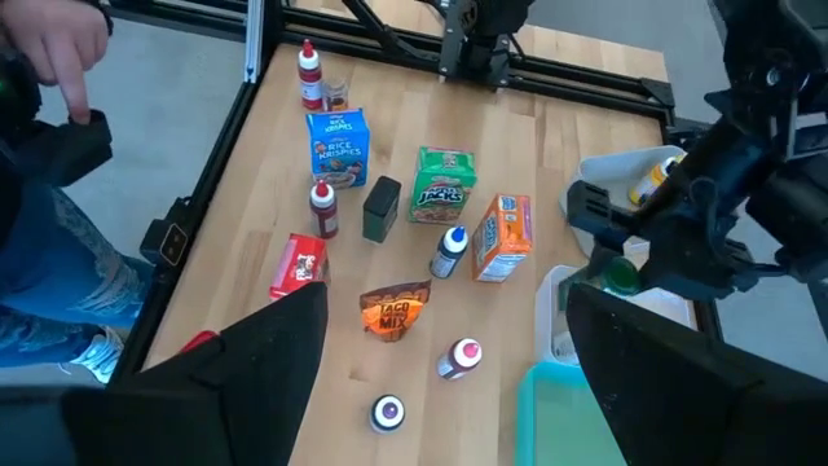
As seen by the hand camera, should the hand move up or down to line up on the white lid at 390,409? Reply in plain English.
Nudge it down.
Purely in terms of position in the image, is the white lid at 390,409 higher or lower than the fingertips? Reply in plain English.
In the image, the white lid at 390,409 appears lower than the fingertips.
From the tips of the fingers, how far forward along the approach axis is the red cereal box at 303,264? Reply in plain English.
0.298 meters in the pointing direction.
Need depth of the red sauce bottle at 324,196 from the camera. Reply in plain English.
Looks like 0.507 meters.
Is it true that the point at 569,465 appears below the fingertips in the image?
Yes.
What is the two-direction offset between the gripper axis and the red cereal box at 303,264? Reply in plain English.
The in-plane displacement from the gripper axis to the red cereal box at 303,264 amounts to 0.124 meters left and 0.130 meters down.
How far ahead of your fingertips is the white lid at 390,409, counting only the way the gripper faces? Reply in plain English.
0.225 meters forward.
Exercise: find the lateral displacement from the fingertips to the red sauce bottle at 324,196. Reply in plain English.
About 0.118 meters left.
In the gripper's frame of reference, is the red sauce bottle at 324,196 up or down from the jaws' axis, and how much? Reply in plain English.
The up/down offset of the red sauce bottle at 324,196 from the tool axis, in the gripper's frame, is 0.084 meters down.
